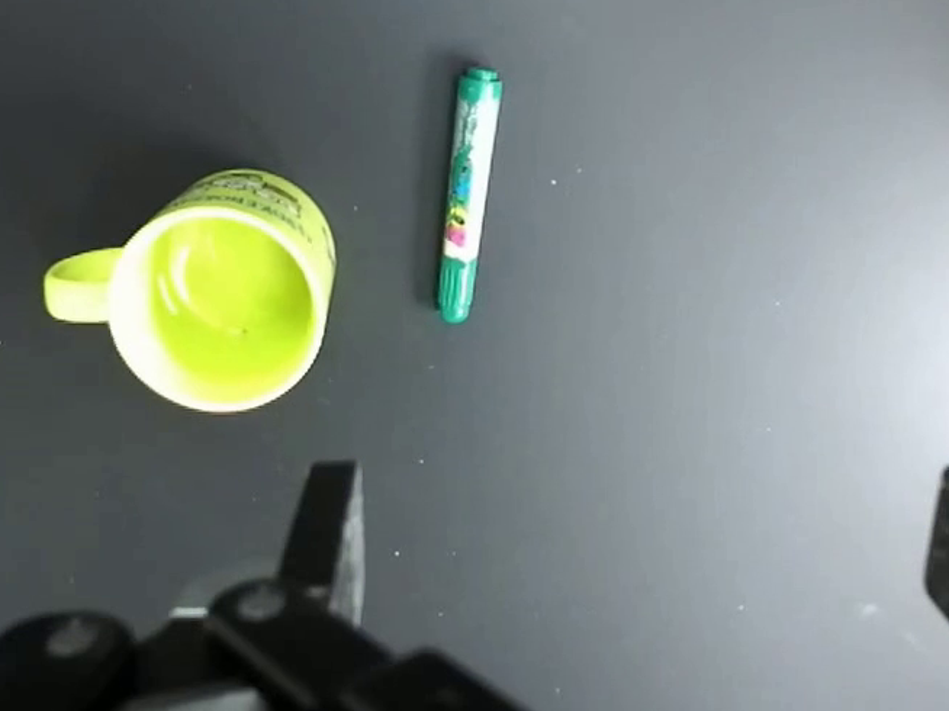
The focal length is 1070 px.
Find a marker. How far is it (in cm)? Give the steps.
Position in the image: (467, 193)
Edges: (455, 322), (481, 68)
Apparent span = sqrt((481 - 455)**2 + (322 - 68)**2) = 255 px
Real span ~ 11.9 cm
Depth = focal length * real span / apparent span = 1070 * 11.9 / 255 = 49.9 cm
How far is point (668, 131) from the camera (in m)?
0.503
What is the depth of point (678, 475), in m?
0.568
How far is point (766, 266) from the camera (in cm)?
52.8
